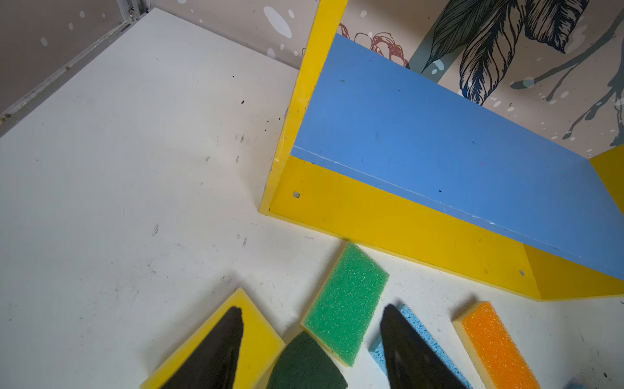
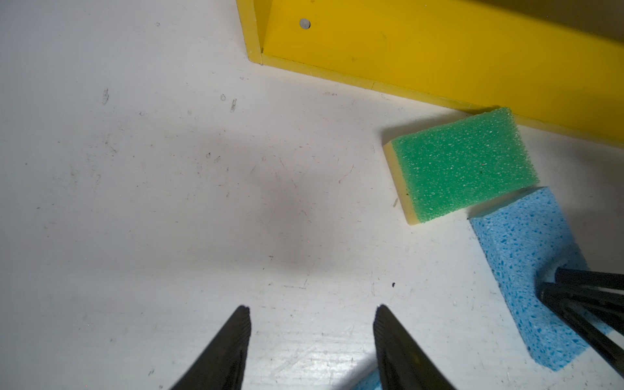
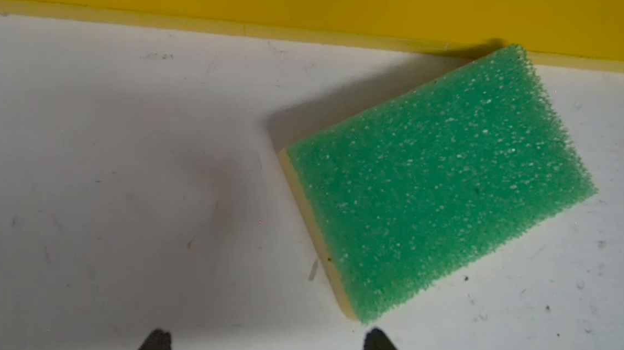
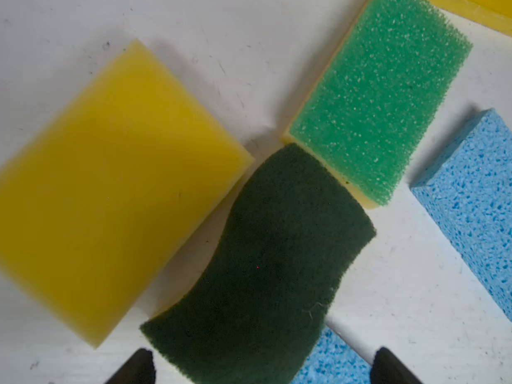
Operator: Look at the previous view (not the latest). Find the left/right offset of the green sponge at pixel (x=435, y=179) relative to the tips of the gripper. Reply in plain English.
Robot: Around 2.7 inches to the right.
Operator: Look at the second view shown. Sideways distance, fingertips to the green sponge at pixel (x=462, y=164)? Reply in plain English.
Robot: Roughly 5.0 inches to the right.
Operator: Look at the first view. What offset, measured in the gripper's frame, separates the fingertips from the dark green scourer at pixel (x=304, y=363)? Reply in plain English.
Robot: 0.2 inches to the left, 6.1 inches down and 2.4 inches forward.
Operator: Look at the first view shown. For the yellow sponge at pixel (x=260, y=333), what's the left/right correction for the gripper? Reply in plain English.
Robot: 1.8 inches to the left to line up with the yellow sponge at pixel (x=260, y=333).
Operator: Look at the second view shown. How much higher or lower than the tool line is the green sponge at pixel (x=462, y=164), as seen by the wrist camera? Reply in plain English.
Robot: A correction of 0.9 inches up.
